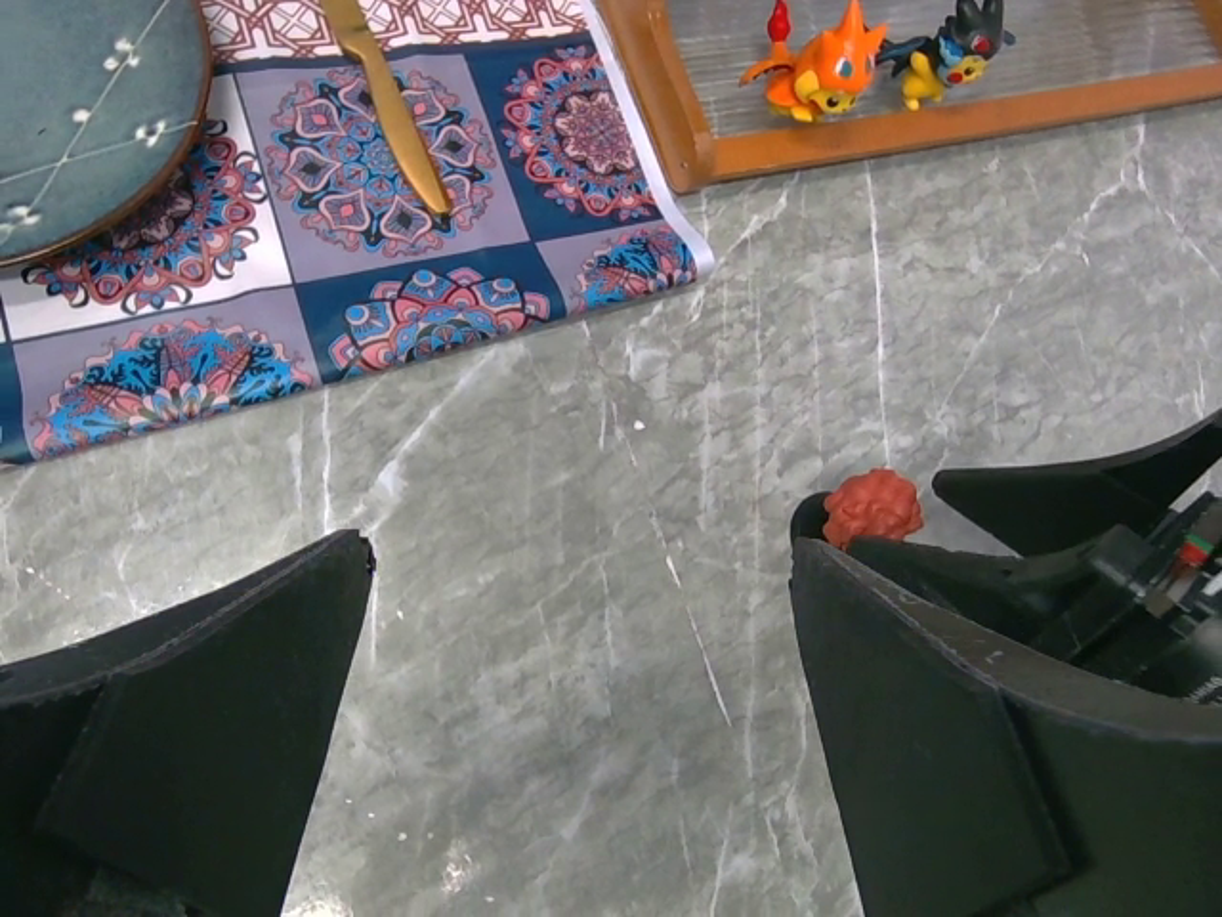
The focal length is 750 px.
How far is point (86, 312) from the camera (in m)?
0.319
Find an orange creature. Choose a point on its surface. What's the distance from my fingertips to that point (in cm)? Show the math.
Where the fingertips would meet: at (578, 552), depth: about 14.9 cm
Orange creature: at (875, 505), depth: about 33.3 cm
Ahead = object depth - fingertip depth = 33.3 - 14.9 = 18.4 cm
Right of the fingertips: about 12.5 cm
Down from the fingertips: about 0.1 cm
Distance = sqrt(ahead^2 + right^2 + down^2) = sqrt(18.4^2 + 12.5^2 + 0.1^2) = 22.2 cm
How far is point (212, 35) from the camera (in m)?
0.363
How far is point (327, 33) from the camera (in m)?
0.379
